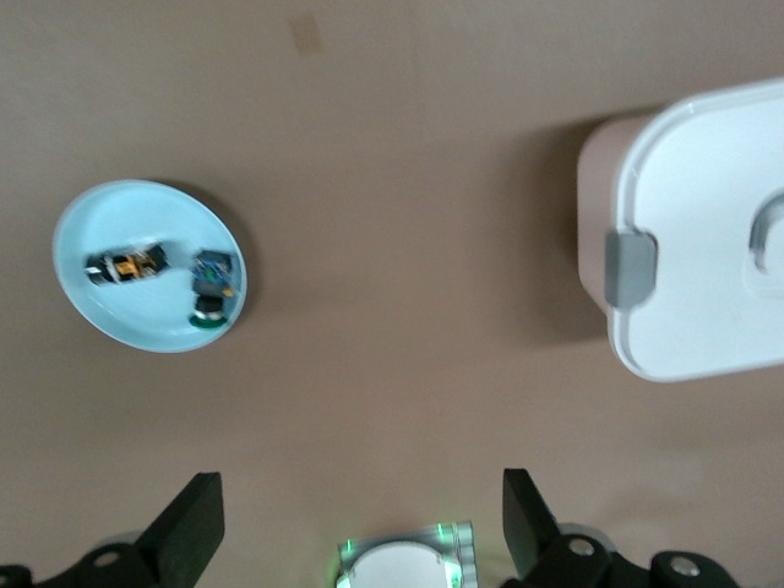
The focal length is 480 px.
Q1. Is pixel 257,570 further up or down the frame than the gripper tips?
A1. down

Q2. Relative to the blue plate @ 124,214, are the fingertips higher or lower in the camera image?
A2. lower

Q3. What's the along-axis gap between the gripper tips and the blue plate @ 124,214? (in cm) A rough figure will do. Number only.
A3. 32

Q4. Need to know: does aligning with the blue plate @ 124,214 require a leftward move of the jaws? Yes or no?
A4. yes

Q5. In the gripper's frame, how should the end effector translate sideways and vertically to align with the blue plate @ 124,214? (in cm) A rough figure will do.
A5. 26 left; 12 up

